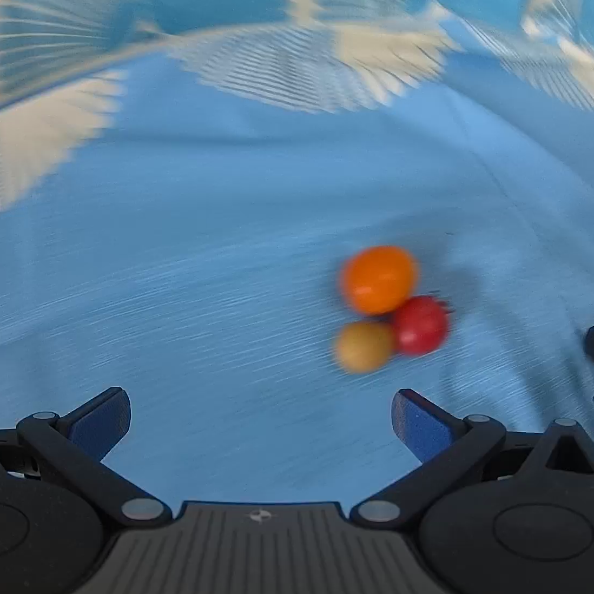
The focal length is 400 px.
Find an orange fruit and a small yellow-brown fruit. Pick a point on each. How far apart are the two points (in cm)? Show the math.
Orange fruit: at (379, 278), depth ≈ 18.5 cm
Small yellow-brown fruit: at (364, 348), depth ≈ 18.3 cm
Gap across the image ≈ 3.3 cm
Depth gap = 18.5 − 18.3 = 0.2 cm
Straight-line distance = √(gap across the image² + depth gap²) = √(3.3² + 0.2²) = 3.3 cm
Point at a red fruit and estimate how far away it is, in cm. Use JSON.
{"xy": [421, 326], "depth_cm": 18.1}
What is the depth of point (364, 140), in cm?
25.0
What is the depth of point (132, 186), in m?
0.240
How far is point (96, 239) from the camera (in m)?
0.226
